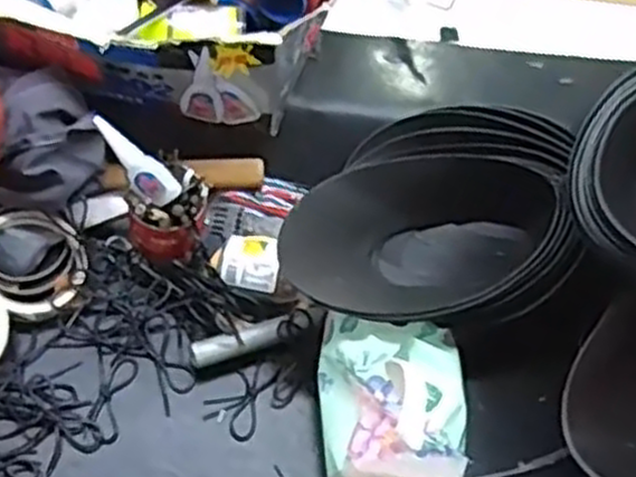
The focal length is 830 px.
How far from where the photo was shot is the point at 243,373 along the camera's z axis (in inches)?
26.55

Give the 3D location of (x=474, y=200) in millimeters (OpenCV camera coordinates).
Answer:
(136, -33, 739)

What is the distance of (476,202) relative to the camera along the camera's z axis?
742 millimetres

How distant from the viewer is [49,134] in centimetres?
64.3

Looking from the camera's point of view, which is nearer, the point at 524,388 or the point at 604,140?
the point at 604,140

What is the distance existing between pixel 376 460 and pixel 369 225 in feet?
0.650

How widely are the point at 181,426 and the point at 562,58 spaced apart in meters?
0.492

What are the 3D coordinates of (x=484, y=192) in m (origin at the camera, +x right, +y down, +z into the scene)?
(0.145, -0.040, 0.740)

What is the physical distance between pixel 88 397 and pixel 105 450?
0.046 m

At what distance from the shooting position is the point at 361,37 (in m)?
0.802

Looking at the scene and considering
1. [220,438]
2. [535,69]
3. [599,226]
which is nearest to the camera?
[599,226]

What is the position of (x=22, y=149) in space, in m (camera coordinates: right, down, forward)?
(-0.229, -0.070, 0.634)

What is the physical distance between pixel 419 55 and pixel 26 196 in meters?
0.386

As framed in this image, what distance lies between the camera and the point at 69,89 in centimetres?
65.6

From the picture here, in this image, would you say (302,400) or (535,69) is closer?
(302,400)

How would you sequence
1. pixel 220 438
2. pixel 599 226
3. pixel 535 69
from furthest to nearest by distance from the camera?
pixel 535 69 > pixel 220 438 > pixel 599 226

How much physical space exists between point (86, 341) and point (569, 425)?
0.378 metres

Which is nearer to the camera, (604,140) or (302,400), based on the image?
(604,140)

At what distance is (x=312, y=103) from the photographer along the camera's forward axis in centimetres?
74.9

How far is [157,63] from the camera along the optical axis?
63.4 centimetres

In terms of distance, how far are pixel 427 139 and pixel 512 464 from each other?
0.270 meters

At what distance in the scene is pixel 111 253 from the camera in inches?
27.73

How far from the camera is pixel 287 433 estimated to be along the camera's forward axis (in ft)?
2.146
